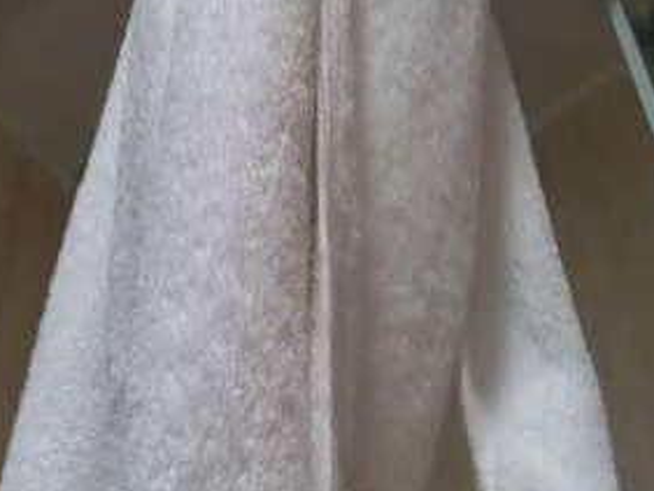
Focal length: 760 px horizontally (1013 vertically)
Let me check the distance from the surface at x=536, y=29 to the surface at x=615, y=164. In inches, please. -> About 6.9 inches
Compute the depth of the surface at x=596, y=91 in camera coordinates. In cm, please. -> About 118.2 centimetres
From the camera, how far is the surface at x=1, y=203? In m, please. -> About 1.086 metres
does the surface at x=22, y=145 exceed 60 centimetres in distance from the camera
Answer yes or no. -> Yes
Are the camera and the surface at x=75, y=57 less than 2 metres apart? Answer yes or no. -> Yes
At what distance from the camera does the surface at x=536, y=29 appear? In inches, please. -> About 44.4 inches
